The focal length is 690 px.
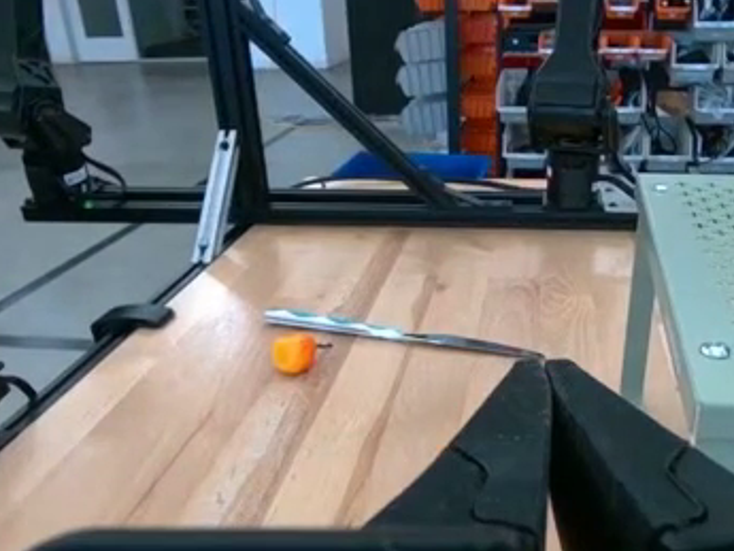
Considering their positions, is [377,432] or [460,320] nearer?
[377,432]

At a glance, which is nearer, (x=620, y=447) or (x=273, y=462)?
(x=620, y=447)

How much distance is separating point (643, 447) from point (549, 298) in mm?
521

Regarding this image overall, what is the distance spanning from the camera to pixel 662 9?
2.039 metres

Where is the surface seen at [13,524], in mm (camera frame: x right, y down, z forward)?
(-183, 131, 396)

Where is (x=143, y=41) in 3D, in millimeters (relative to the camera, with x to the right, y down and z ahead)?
(-1559, -1669, 5189)

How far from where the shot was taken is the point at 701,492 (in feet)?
0.196

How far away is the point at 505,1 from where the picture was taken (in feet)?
7.417

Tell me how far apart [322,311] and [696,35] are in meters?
1.916

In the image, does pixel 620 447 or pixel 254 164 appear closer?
pixel 620 447

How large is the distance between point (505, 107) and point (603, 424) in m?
2.425

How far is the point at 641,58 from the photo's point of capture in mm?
2085

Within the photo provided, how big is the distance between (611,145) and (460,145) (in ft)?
6.829

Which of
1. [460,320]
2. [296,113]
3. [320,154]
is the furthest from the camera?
[296,113]

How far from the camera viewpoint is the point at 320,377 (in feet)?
1.633

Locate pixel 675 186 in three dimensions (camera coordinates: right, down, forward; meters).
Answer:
(0.165, -0.048, 0.349)

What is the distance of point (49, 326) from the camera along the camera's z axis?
2.464 meters

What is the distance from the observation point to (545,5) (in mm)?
2181

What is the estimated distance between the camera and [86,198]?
866mm

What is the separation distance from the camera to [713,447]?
184 millimetres

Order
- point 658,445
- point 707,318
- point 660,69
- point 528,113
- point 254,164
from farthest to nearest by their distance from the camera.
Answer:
point 660,69 > point 254,164 > point 528,113 > point 707,318 > point 658,445

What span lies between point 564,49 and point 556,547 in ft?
1.675

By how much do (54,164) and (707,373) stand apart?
807mm
